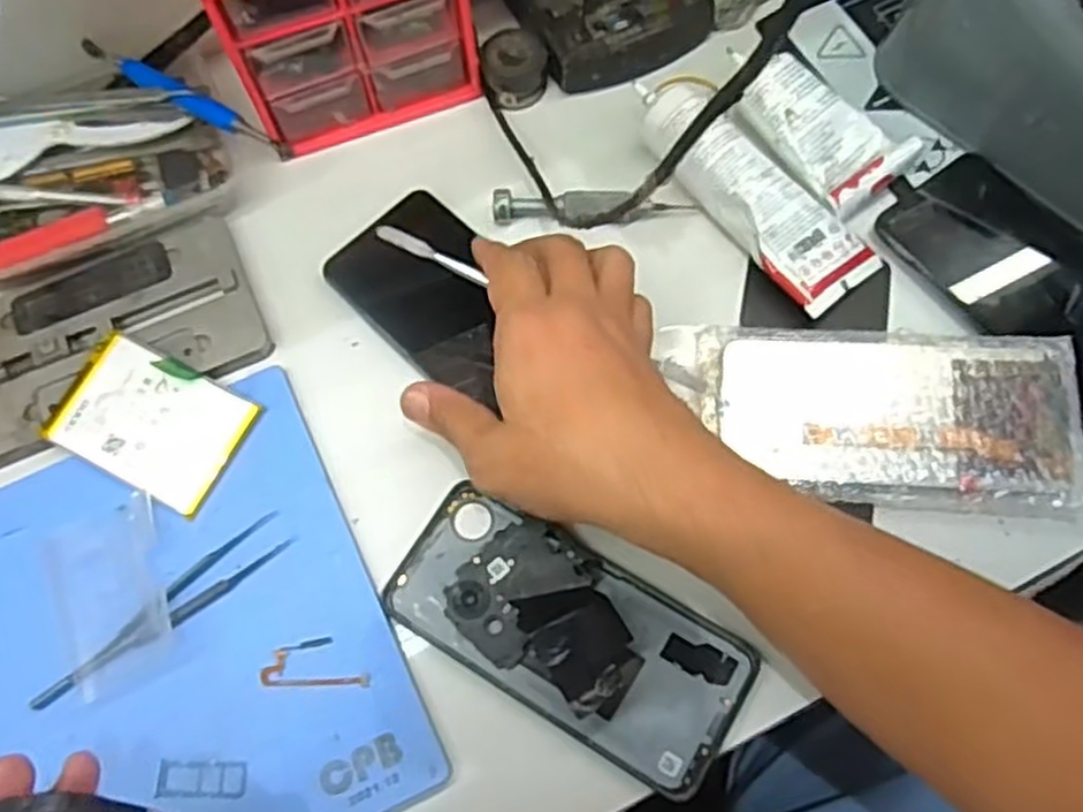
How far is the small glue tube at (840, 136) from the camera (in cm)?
46.9
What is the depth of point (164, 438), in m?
0.429
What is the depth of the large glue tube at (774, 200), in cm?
45.6
